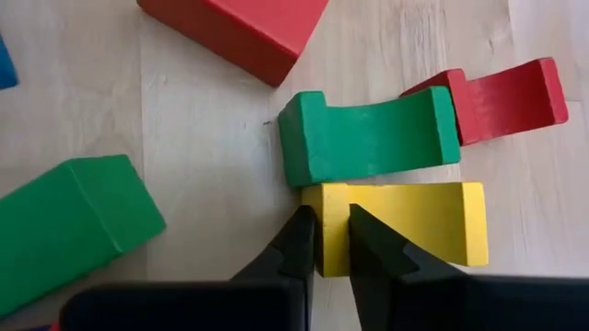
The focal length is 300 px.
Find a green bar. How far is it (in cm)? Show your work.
Pixel: (69, 225)
Edge pixels: (35, 179), (84, 273)
Span in the image = sqrt((84 - 35)**2 + (273 - 179)**2) = 106 px
Actual span ~ 2.9 cm
Depth = focal length * actual span / span in the image = 300 * 2.9 / 106 = 8.2 cm
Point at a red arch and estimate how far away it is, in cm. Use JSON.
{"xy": [502, 96], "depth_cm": 13.6}
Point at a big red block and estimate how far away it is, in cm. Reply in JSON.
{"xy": [244, 28], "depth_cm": 9.4}
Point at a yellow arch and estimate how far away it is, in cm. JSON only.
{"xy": [331, 207], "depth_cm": 9.2}
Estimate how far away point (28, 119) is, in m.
0.096
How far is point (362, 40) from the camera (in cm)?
13.5
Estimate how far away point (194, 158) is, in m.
0.110
